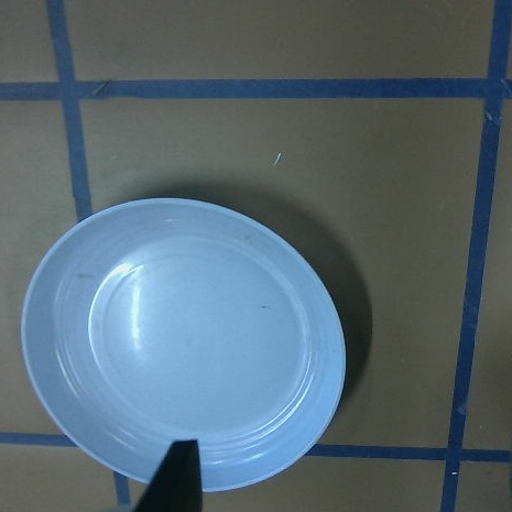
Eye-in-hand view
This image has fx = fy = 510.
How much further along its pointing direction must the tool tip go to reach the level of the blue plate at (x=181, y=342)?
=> It's 173 millimeters.
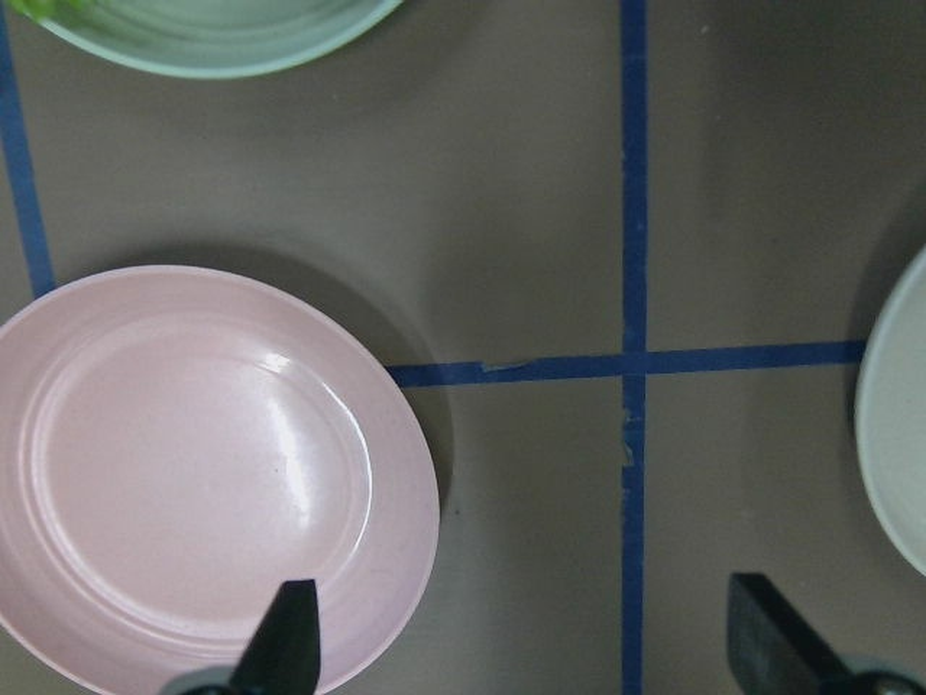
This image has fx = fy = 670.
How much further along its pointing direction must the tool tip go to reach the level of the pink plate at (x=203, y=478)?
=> It's 117 millimeters.
